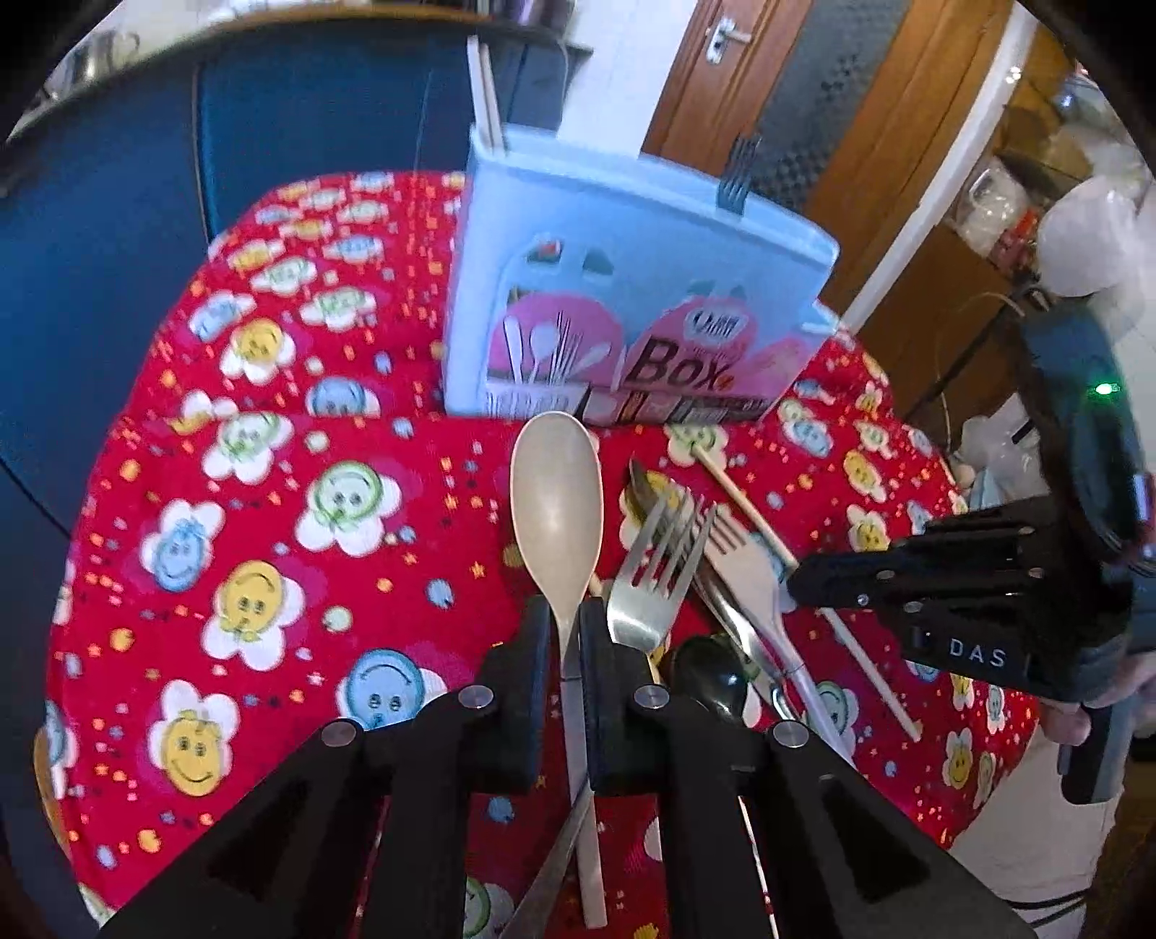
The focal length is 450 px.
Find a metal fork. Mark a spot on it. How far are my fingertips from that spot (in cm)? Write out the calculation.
Where the fingertips would meet: at (567, 611), depth ≈ 13.1 cm
Metal fork: at (640, 614), depth ≈ 15.3 cm
Ahead = object depth − fingertip depth = 15.3 − 13.1 = 2.2 cm
Right of the fingertips ≈ 2.6 cm
Down from the fingertips ≈ 0.8 cm
Straight-line distance = √(ahead² + right² + down²) = √(2.2² + 2.6² + 0.8²) = 3.5 cm
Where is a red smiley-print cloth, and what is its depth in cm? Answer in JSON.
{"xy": [290, 523], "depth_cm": 14.0}
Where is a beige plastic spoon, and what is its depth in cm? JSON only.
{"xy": [555, 471], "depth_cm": 14.7}
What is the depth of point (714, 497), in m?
0.196
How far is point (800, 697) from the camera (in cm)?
14.9
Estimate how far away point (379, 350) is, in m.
0.205
